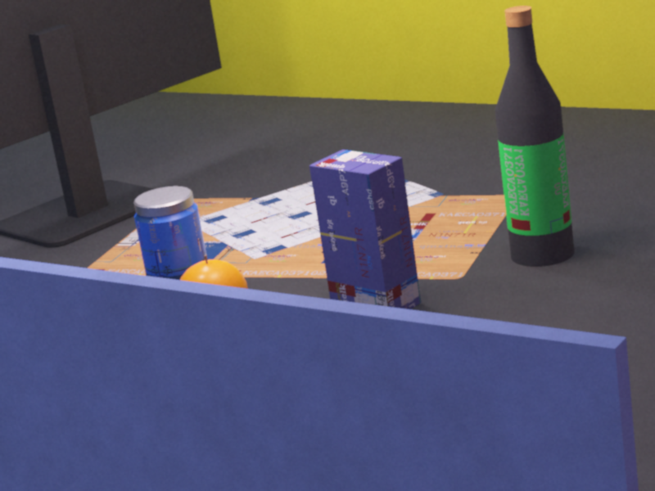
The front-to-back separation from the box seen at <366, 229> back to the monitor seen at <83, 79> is 0.51 m.
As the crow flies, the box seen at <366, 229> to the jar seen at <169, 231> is 0.25 m.
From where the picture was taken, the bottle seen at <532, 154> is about 1.73 m away.
